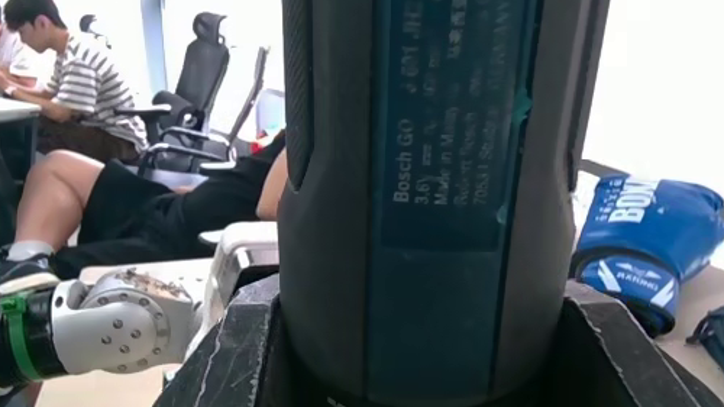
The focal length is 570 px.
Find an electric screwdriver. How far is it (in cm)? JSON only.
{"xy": [440, 51], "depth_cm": 5.6}
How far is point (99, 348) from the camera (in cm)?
33.3
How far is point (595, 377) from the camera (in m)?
0.067
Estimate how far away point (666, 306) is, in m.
0.569
